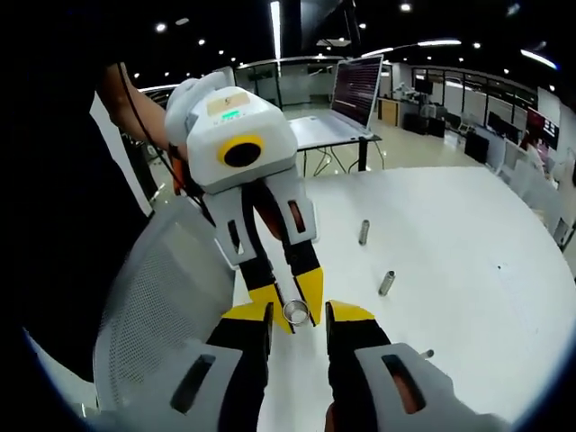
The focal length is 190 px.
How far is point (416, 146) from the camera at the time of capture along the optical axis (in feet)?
9.813

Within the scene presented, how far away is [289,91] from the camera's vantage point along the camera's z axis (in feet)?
16.328

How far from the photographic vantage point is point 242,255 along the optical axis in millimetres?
137

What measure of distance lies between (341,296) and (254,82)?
6.572 metres

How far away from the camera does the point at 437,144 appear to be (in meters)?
3.177

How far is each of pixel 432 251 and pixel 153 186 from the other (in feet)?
10.357

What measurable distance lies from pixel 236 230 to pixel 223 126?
0.081 metres

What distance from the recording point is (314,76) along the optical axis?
4.616 metres

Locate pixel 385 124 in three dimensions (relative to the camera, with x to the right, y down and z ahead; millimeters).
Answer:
(2417, -2556, 4232)

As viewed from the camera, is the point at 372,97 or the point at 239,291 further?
the point at 372,97

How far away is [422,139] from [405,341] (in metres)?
4.600

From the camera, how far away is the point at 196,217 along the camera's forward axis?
32.7 centimetres

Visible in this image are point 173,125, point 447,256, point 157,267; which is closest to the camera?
point 173,125

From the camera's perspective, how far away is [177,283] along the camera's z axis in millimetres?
255

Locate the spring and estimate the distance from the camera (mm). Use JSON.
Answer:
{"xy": [296, 311], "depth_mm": 137}

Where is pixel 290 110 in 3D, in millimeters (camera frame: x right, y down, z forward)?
(-149, -3315, 5075)

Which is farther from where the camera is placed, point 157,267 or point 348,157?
point 348,157

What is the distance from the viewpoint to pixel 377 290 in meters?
0.286
